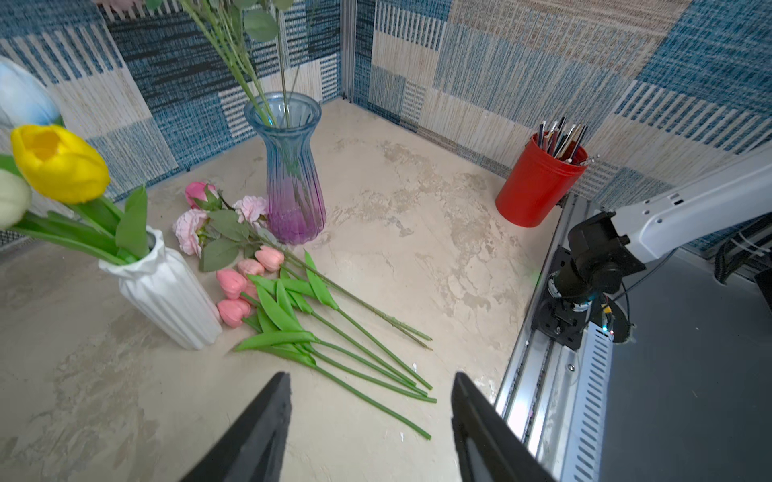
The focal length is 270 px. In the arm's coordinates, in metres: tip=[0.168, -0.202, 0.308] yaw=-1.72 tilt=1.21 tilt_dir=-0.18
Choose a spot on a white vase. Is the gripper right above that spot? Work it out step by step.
White vase: pixel (159, 283)
Spot straight below the gripper: (354, 463)
Error right in the image ≈ -0.200 m
Error up in the image ≈ 0.120 m
Image right, in the arm's axes = (cos(yaw), sin(yaw)) = (cos(-1.72), sin(-1.72)) = (-0.149, -0.989)
Image up, in the arm's axes = (-sin(yaw), cos(yaw)) = (0.989, -0.149)
Move = error right * image right + error up * image up = -0.200 * (-0.149, -0.989) + 0.120 * (0.989, -0.149) = (0.148, 0.180) m
Goal = tip + move = (0.168, -0.202) + (0.148, 0.180) = (0.316, -0.022) m
Distance to move = sqrt(0.148^2 + 0.180^2) = 0.233 m
Lined up (within 0.02 m)? 0.233 >= 0.02, so no
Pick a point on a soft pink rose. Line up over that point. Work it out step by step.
Soft pink rose: pixel (189, 223)
Spot straight below the gripper: (354, 463)
Error right in the image ≈ -0.274 m
Error up in the image ≈ 0.274 m
Image right, in the arm's axes = (cos(yaw), sin(yaw)) = (cos(-1.72), sin(-1.72)) = (-0.149, -0.989)
Image up, in the arm's axes = (-sin(yaw), cos(yaw)) = (0.989, -0.149)
Move = error right * image right + error up * image up = -0.274 * (-0.149, -0.989) + 0.274 * (0.989, -0.149) = (0.312, 0.230) m
Goal = tip + move = (0.168, -0.202) + (0.312, 0.230) = (0.480, 0.028) m
Distance to move = sqrt(0.312^2 + 0.230^2) = 0.388 m
Lined up before the move (within 0.02 m)? 0.388 >= 0.02, so no
